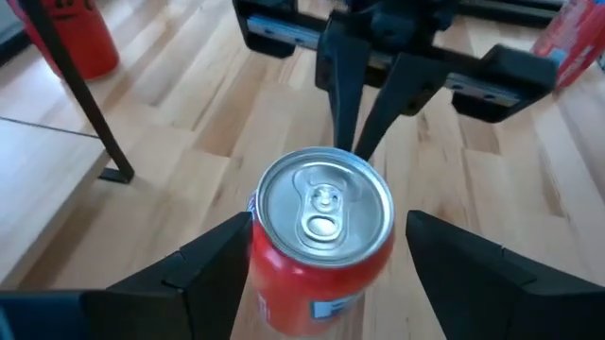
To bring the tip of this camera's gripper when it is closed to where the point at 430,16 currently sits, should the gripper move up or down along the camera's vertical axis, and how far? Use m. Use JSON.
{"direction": "up", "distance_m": 0.104}

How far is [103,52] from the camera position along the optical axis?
317 mm

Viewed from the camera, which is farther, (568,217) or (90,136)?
(568,217)

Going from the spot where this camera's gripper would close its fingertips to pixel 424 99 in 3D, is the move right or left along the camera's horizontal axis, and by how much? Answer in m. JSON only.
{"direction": "right", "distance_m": 0.063}

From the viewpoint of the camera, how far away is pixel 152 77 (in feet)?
1.120

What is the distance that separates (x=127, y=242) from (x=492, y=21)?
59.7cm

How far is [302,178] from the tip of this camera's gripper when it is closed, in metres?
0.023

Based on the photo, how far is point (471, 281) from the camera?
0.237 feet

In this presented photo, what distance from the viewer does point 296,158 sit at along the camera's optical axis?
4.92 inches

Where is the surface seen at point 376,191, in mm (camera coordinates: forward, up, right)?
(118, -7, 28)

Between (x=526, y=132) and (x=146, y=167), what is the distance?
0.397 meters

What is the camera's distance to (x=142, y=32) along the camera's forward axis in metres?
0.392

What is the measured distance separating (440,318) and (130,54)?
0.414 m

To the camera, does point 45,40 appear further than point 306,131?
No

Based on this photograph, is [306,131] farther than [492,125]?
No

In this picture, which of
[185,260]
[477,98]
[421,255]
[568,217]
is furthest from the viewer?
[568,217]

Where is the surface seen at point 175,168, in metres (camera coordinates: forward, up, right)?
(0.272, 0.004, -0.115)

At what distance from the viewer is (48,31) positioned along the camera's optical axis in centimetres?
15.8

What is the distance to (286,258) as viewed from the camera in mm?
105

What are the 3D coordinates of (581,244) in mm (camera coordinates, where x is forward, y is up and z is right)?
(261, -62, 239)

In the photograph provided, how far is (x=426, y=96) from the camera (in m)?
0.180

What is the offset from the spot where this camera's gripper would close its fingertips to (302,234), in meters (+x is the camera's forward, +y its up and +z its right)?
(-0.003, -0.003, -0.011)

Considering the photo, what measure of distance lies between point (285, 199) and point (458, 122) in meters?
0.296

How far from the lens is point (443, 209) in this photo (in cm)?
27.0

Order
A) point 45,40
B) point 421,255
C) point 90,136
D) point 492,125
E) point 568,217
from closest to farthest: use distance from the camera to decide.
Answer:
point 421,255
point 45,40
point 90,136
point 568,217
point 492,125

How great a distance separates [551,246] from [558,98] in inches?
9.14

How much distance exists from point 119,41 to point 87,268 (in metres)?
0.295
